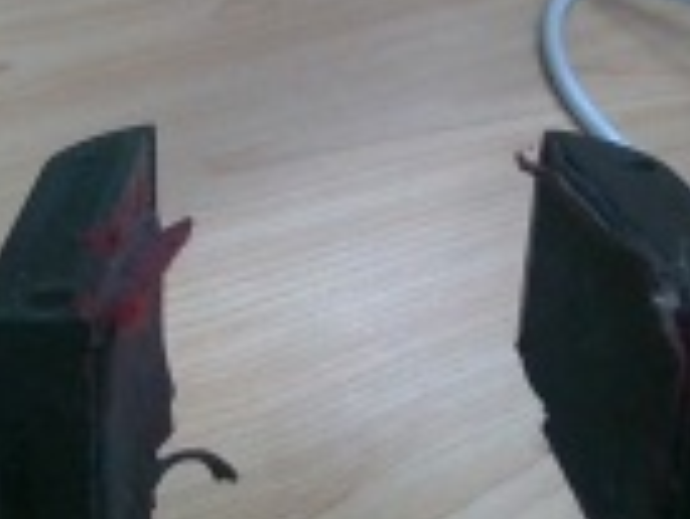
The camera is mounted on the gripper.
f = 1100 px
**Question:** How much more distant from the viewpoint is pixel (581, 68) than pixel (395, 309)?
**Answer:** 7.5 centimetres

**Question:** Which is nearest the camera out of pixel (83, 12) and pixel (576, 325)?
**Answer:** Pixel (576, 325)

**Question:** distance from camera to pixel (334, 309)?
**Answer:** 25.4 centimetres

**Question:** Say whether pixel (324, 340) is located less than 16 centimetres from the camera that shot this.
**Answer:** No

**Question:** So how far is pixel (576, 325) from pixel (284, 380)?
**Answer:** 14.6 centimetres

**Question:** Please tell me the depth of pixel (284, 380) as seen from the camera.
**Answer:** 23.8 centimetres

